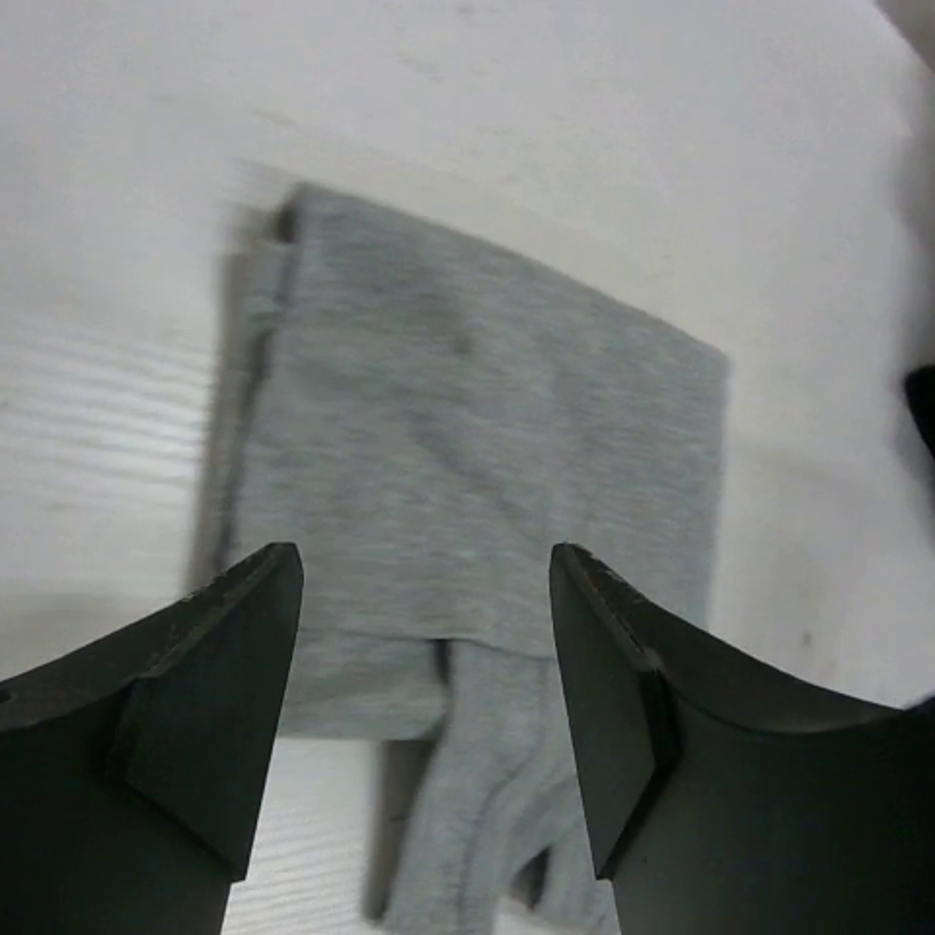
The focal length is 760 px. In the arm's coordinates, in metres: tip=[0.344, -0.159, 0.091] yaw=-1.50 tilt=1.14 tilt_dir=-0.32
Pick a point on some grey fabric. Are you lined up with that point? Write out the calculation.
Grey fabric: pixel (452, 410)
Where the gripper would land if lowered straight down: (247, 565)
Offset right in the picture ≈ 0.055 m
Offset up in the picture ≈ 0.047 m
Picture right, in the arm's axes = (cos(yaw), sin(yaw)) = (cos(-1.50), sin(-1.50)) = (0.071, -0.997)
Picture up, in the arm's axes = (-sin(yaw), cos(yaw)) = (0.997, 0.071)
Move = offset right · picture right + offset up · picture up = 0.055 · (0.071, -0.997) + 0.047 · (0.997, 0.071) = (0.051, -0.051) m
New position = tip + move = (0.344, -0.159) + (0.051, -0.051) = (0.395, -0.210) m
Distance to move = √(0.051² + (-0.051)²) = 0.072 m
Lined up (within 0.02 m)? 0.072 ≥ 0.02, so no
